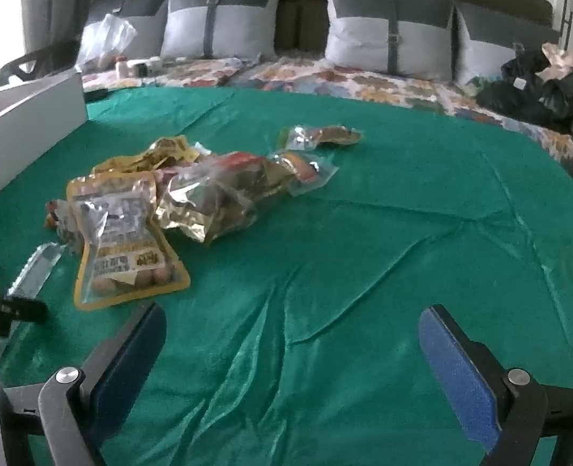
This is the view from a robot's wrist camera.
Question: depth from camera for the surface at [428, 232]
Measure in inches. Digits only.
Answer: 12.2

Question: Measured from the camera, is the surface at [412, 391] farther than the surface at [441, 439]? Answer yes or no.
Answer: yes

Question: The surface at [204, 461] or the surface at [280, 421], farther from camera?
Answer: surface at [280, 421]

Question: Is it the surface at [458, 2] or the surface at [524, 204] that's closer to the camera?
Answer: surface at [524, 204]

Question: How far is the surface at [204, 461] to the surface at [412, 391], in inches? Digits only.
Answer: 5.3

